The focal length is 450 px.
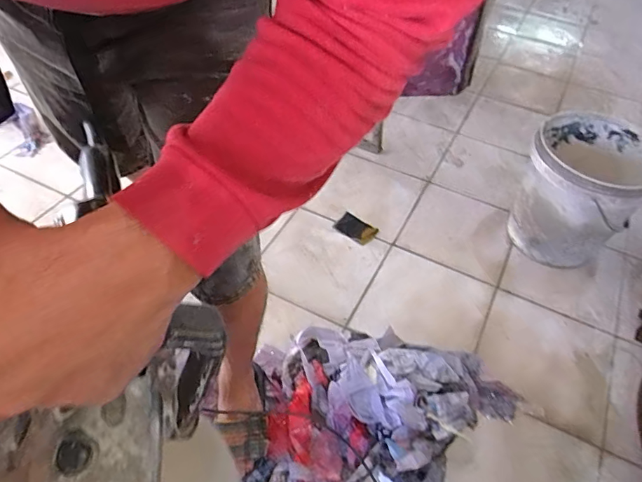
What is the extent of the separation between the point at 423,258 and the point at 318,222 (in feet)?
1.022

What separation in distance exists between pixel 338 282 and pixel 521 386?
1.620 ft

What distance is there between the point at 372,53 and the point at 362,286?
943 mm

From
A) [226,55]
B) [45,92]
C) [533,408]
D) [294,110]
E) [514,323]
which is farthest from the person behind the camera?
[514,323]

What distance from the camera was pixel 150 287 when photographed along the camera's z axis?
0.216 metres

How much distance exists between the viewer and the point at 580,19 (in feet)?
6.999

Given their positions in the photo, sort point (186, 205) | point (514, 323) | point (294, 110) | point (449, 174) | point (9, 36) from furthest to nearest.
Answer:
point (449, 174) → point (514, 323) → point (9, 36) → point (294, 110) → point (186, 205)

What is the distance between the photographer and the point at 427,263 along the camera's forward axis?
1.200 m

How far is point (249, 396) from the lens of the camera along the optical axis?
2.995 feet

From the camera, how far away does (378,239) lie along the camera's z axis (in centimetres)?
125.2

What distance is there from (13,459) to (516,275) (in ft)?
3.888

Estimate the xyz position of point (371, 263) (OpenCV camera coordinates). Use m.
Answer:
(0.137, 0.060, 1.209)

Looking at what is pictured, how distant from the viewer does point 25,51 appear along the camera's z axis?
21.66 inches

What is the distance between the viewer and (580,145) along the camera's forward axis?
119.7 cm

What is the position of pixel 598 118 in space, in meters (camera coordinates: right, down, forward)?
(0.721, -0.319, 1.147)

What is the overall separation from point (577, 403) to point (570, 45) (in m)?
1.738

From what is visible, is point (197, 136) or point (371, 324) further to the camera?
point (371, 324)

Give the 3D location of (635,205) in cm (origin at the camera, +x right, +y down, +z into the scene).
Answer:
(70.9, -8.0, 99.0)

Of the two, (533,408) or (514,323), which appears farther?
(514,323)

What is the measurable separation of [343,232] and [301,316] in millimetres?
291

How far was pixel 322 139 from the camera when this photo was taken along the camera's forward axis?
257 mm

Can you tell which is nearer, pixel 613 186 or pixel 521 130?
pixel 613 186

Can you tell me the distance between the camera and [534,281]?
1198 millimetres
